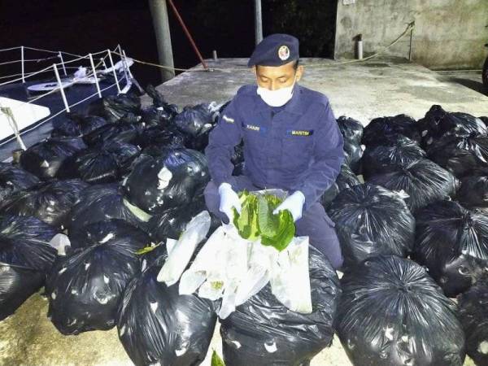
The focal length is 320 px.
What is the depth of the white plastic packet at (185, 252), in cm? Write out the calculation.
Edge pixels: (205, 210), (159, 281)
Actual size ≈ 41.1 cm
Size in the image = sqrt((205 - 159)^2 + (281 - 210)^2) = 85 px
Distance = focal length * actual size / size in the image = 320 * 41.1 / 85 = 154.7 cm
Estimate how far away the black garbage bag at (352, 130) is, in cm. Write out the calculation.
Edge pixels: (339, 116), (361, 144)
Actual size ≈ 36.4 cm
Size in the image = sqrt((361 - 339)^2 + (144 - 116)^2) = 36 px
Distance = focal length * actual size / size in the image = 320 * 36.4 / 36 = 323.6 cm
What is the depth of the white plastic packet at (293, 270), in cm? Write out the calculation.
Edge pixels: (295, 237), (299, 312)
Actual size ≈ 34.0 cm
Size in the image = sqrt((299 - 295)^2 + (312 - 237)^2) = 75 px
Distance = focal length * actual size / size in the image = 320 * 34.0 / 75 = 145.1 cm
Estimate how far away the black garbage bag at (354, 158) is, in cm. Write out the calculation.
Edge pixels: (353, 142), (353, 172)
Actual size ≈ 28.3 cm
Size in the image = 172 - 142 = 30 px
Distance = focal length * actual size / size in the image = 320 * 28.3 / 30 = 301.9 cm
